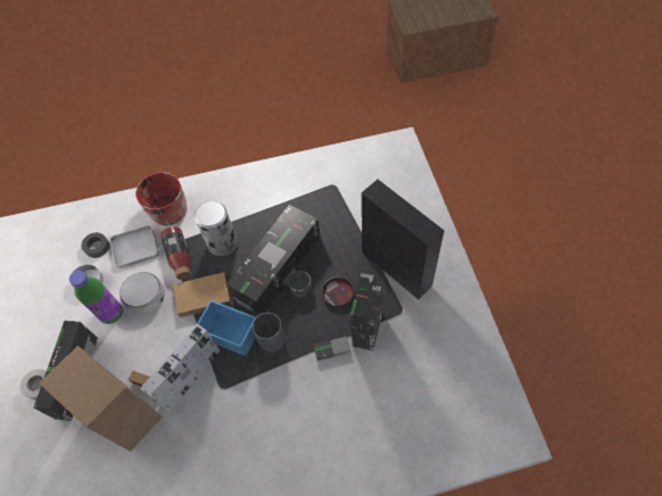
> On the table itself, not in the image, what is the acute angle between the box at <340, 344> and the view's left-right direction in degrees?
13°.
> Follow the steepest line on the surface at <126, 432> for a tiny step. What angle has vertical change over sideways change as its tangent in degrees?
90°.
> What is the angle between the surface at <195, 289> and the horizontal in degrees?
0°.
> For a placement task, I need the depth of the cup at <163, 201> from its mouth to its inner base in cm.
7.5 cm.
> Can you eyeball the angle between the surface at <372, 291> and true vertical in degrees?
90°.
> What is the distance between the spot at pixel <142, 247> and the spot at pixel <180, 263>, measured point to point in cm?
12.9 cm.
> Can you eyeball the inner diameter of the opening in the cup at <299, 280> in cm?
4.5 cm.
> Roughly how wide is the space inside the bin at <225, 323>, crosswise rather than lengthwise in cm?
6.1 cm.
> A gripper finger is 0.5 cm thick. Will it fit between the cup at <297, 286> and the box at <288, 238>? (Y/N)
Y.
